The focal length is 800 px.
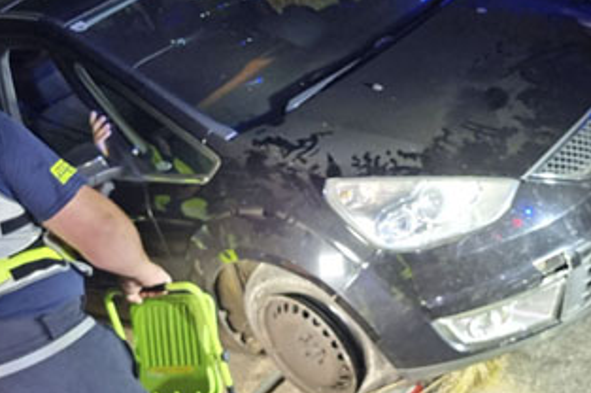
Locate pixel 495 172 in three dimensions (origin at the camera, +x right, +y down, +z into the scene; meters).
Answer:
(0.66, -0.08, 2.63)

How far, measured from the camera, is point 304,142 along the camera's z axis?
114 inches

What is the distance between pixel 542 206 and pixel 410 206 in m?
0.43

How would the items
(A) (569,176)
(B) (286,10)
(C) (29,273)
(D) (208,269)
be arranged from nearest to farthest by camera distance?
(C) (29,273) → (A) (569,176) → (D) (208,269) → (B) (286,10)

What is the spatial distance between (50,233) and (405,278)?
112 centimetres

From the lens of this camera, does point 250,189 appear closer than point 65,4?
Yes

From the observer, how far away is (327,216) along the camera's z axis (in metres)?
2.74

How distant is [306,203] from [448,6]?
1.28 m

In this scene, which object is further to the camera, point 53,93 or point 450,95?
point 53,93

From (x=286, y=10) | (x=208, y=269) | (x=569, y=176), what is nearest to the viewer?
(x=569, y=176)

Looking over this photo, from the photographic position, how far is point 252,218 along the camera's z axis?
2.90 metres

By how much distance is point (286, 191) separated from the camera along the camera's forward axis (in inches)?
111

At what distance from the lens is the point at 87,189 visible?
2.16 meters

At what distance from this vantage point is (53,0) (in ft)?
12.2

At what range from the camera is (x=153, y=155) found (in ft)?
10.5

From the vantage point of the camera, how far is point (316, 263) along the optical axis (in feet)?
9.01

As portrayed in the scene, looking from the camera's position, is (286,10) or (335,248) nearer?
(335,248)

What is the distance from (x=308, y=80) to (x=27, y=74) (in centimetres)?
150

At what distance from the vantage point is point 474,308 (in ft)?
8.59

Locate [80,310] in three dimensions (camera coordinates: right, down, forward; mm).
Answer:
(-569, 301, 2159)

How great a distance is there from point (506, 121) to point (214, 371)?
1.30 metres

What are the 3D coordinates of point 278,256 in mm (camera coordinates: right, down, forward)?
(-58, 209, 2842)

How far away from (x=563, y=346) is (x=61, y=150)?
2367 millimetres
